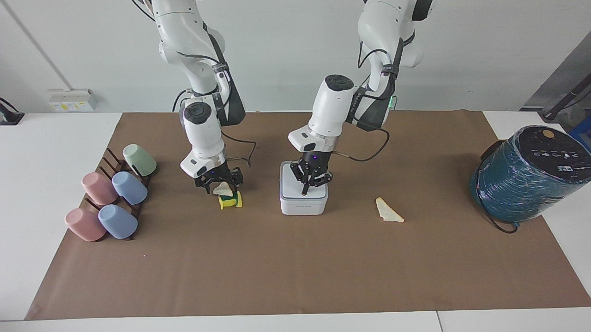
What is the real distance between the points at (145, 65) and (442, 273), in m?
1.87
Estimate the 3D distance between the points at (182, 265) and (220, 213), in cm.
19.4
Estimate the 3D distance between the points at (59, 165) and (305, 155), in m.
0.95
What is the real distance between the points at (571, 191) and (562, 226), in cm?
27.8
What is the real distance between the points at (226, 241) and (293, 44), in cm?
124.5
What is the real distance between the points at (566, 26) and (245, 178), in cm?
205.9
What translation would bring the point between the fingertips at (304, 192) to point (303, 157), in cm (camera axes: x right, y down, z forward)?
-0.5, -10.3, -9.0
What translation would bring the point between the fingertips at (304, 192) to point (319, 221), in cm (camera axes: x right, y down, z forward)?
5.2, 10.3, 8.0
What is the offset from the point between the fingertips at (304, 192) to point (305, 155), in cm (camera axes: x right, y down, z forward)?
-0.1, -11.0, -10.2
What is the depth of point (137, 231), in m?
0.91
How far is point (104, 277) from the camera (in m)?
0.82
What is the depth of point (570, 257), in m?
0.90
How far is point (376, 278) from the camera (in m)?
0.84
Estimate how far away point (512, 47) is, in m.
1.75
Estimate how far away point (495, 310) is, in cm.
80.0
